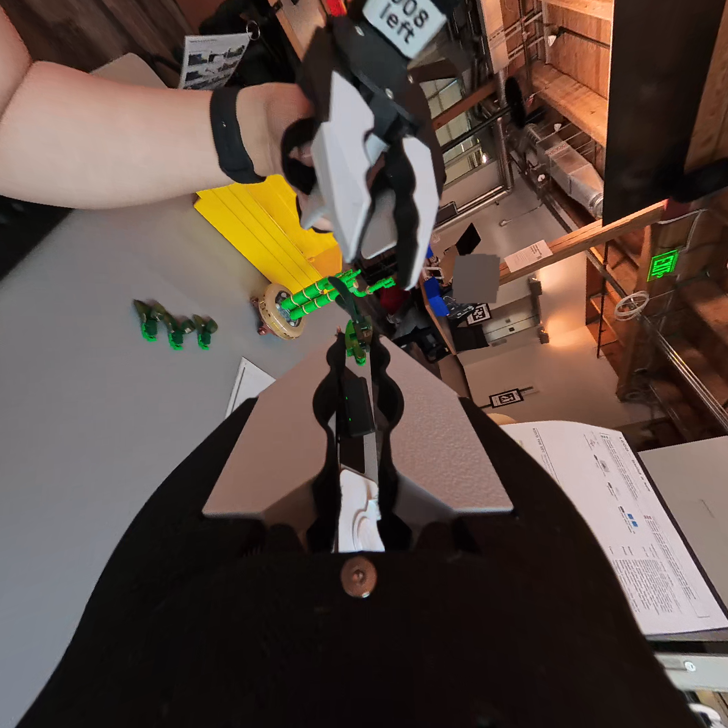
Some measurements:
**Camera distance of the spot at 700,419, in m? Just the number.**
4.723

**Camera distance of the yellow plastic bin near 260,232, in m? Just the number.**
0.521

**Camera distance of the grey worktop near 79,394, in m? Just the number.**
0.282

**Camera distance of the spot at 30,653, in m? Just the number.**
0.210

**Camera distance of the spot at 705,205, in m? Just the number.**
2.897

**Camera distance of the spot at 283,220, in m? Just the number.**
0.709

